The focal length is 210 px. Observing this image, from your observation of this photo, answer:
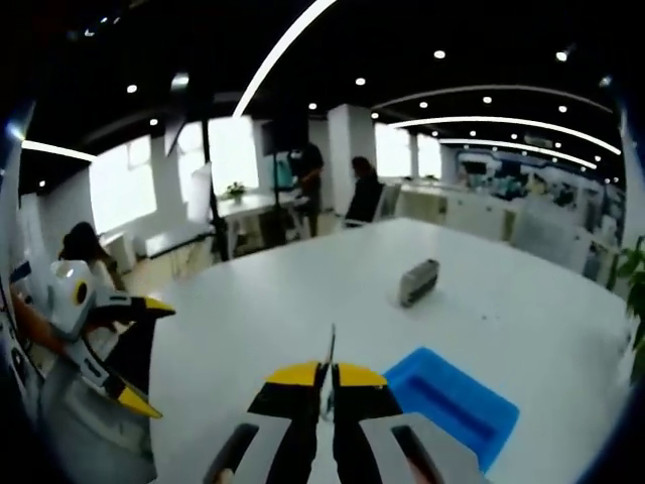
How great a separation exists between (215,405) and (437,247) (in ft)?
2.505

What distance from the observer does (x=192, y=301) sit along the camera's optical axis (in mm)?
458

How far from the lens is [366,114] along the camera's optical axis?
3.587 metres

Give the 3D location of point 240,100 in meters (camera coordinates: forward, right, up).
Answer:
(2.867, -1.545, 2.861)

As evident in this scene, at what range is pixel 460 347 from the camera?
0.919ft

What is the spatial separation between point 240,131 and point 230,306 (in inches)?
176.03

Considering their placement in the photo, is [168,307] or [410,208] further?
[410,208]

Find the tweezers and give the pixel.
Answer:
(332, 348)

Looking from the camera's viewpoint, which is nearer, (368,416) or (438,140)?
(368,416)

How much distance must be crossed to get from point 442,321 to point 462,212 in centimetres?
243.8

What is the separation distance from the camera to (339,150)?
12.918ft

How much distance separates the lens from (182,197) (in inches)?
141.02

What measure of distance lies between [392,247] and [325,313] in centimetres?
40.3

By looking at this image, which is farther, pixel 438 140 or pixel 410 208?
pixel 438 140

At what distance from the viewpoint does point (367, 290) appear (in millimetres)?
475

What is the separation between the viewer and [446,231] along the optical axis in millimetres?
863

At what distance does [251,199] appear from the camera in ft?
9.485

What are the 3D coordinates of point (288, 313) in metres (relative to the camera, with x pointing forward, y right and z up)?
(0.416, -0.074, -0.111)
